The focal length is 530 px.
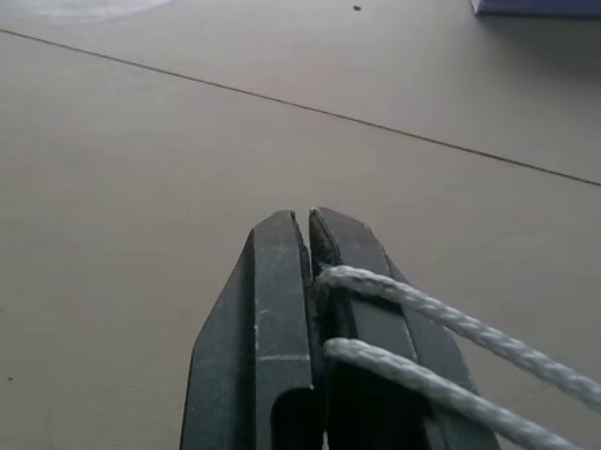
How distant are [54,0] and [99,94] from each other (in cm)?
12.8

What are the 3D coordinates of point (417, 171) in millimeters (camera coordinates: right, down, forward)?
(45, -21, 211)

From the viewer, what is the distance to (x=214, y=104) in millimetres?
245

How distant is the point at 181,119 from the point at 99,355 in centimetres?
12.1

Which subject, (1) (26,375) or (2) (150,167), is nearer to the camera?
(1) (26,375)

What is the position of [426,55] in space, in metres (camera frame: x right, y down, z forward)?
(0.064, -0.087, 0.272)

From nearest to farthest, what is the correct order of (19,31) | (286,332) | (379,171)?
1. (286,332)
2. (379,171)
3. (19,31)

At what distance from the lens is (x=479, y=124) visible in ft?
0.77

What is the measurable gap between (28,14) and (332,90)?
209mm

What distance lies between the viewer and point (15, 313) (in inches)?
6.46

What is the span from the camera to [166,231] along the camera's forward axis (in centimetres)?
18.9

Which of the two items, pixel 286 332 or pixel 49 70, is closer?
pixel 286 332

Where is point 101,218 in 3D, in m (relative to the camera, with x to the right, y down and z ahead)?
(-0.074, -0.002, 0.193)

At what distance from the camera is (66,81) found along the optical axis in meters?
0.26

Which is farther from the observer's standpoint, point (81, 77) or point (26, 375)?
point (81, 77)

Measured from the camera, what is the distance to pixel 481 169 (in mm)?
213

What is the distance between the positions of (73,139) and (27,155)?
2.0 cm

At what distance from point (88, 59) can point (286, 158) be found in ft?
0.46

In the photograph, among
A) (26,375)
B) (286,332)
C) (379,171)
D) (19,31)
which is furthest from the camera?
(19,31)

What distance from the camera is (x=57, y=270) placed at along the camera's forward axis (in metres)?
0.18

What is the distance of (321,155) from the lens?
0.22 metres

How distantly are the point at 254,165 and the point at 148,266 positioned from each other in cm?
6.2

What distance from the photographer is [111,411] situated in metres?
0.14
